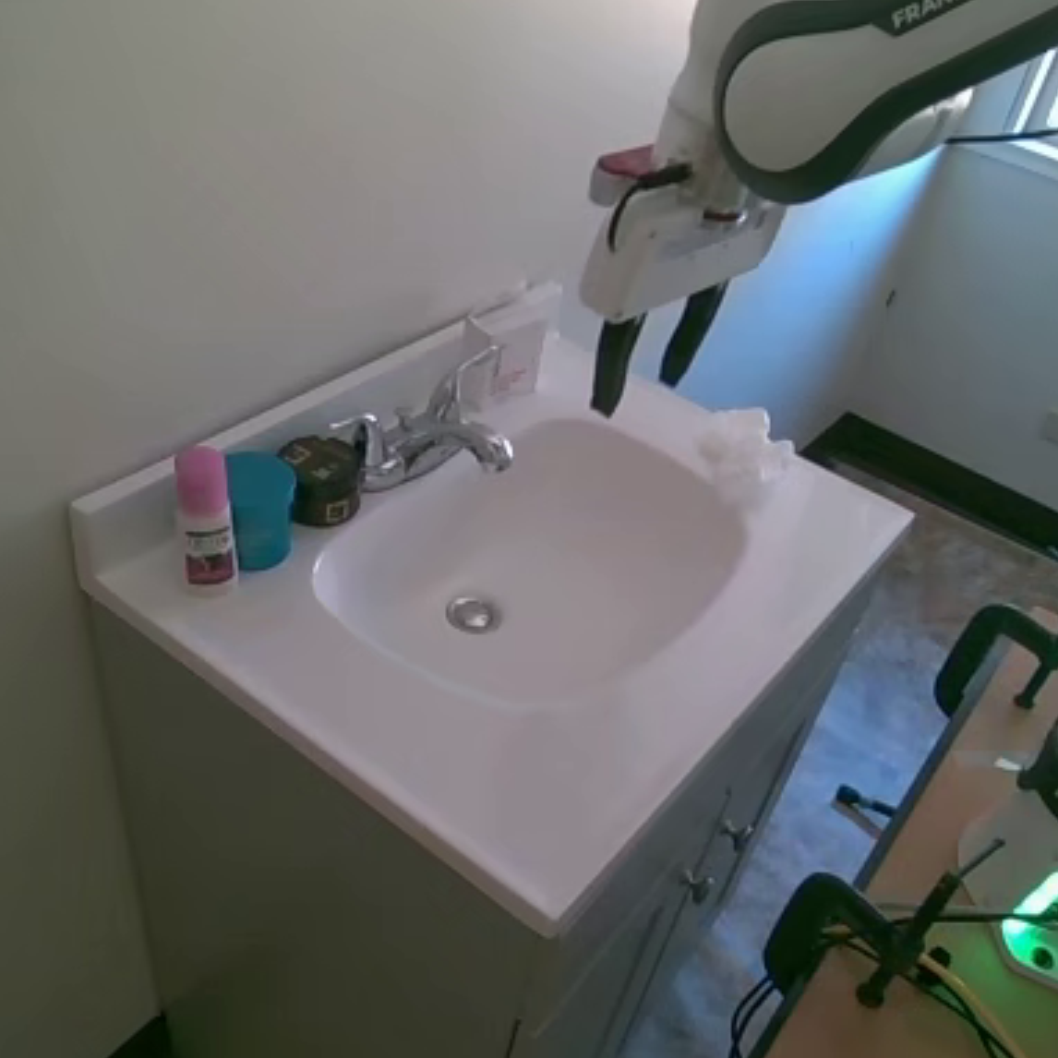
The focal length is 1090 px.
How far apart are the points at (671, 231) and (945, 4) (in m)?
0.237
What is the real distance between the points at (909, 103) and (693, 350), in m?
0.341
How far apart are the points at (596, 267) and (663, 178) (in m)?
0.071
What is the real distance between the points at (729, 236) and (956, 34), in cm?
27.6
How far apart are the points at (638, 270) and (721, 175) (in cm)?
8.1
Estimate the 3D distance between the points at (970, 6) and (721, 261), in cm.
30.0
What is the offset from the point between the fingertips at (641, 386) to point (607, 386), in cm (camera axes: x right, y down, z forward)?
-3.1, 0.9, -4.0
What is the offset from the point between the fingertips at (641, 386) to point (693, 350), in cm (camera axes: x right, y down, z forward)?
4.4, -3.0, 0.3
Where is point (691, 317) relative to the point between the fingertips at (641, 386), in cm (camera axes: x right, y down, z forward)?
3.9, -5.3, -1.2
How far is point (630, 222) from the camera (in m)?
0.724
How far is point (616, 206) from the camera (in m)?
0.729
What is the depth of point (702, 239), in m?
0.784
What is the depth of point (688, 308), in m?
0.879
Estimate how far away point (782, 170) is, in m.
0.606
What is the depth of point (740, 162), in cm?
62.0
